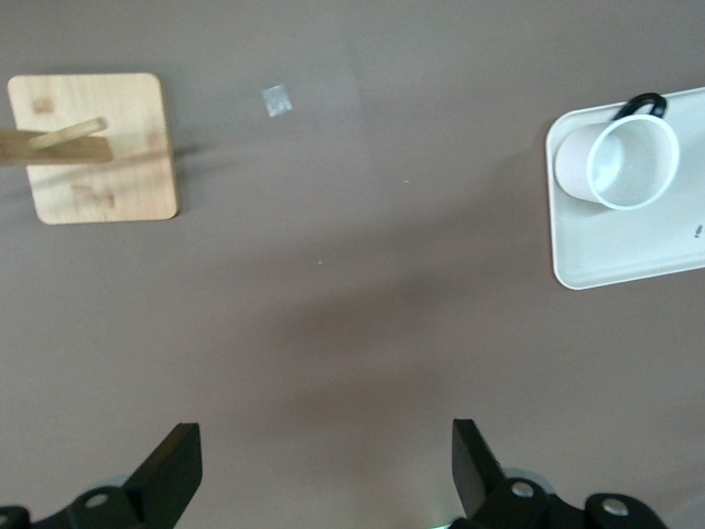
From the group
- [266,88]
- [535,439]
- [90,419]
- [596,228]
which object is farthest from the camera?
[535,439]

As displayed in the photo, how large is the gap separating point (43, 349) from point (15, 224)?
162 mm

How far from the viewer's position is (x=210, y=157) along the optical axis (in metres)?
0.493

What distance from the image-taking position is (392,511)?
62.9 cm

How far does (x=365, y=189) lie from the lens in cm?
51.0

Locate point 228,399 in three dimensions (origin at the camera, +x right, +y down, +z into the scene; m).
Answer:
(-0.171, 0.175, 0.571)

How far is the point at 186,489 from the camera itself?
0.452 ft

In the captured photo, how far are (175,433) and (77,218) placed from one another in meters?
0.456

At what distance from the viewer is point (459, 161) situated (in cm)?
50.6

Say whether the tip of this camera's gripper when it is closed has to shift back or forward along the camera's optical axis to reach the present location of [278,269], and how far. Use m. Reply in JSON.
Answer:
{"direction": "forward", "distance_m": 0.365}

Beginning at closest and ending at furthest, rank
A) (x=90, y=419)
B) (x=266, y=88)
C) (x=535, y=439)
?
(x=266, y=88)
(x=90, y=419)
(x=535, y=439)

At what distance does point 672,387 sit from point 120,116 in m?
0.793

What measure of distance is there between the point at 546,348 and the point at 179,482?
543 millimetres

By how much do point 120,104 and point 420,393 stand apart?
50.7 centimetres

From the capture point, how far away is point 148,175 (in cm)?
48.5

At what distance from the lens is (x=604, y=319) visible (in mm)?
566

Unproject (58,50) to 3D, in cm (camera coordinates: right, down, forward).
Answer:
(-32.1, -23.7, 45.8)

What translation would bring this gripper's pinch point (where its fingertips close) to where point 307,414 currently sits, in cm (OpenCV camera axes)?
(-5.5, 13.6, 41.7)

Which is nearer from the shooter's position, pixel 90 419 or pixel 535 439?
pixel 90 419

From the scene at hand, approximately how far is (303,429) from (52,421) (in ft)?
1.102

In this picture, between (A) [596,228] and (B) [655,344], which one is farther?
(B) [655,344]

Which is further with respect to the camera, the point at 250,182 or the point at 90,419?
the point at 90,419

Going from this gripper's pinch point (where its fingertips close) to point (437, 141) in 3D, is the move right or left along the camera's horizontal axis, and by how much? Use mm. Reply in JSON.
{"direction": "right", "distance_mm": 106}

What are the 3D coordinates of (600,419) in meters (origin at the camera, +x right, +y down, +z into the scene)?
(0.350, 0.214, 0.605)

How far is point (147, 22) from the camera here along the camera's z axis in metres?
0.455

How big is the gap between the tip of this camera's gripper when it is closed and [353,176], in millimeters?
382

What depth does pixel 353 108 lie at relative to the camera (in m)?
0.486
